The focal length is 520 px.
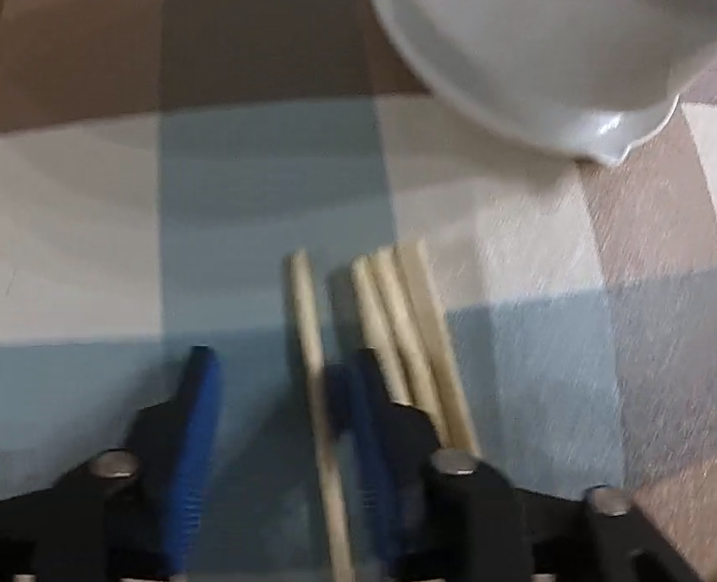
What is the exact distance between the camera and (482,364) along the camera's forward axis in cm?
13.4

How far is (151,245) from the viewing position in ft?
0.414

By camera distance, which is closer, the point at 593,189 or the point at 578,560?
the point at 578,560

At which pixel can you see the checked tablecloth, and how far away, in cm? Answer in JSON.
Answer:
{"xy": [29, 137], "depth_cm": 12.5}

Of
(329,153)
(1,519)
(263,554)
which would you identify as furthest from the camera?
(329,153)

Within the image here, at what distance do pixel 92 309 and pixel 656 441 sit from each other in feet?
0.547

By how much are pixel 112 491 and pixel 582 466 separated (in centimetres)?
12.1

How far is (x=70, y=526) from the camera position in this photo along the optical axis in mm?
62

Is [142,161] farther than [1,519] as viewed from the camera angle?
Yes

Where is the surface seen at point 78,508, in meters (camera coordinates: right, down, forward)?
(-0.041, 0.034, 0.066)

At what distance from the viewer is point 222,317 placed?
0.126 m

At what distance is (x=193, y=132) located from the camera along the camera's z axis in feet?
0.437

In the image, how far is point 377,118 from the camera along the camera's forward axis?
142 mm

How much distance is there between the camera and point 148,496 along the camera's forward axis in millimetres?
74

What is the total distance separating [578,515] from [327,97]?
4.80 inches

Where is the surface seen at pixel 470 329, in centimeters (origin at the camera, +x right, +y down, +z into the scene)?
(2.9, 1.0, 13.5)

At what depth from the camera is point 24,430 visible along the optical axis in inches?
4.42

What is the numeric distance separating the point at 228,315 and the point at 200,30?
0.088m
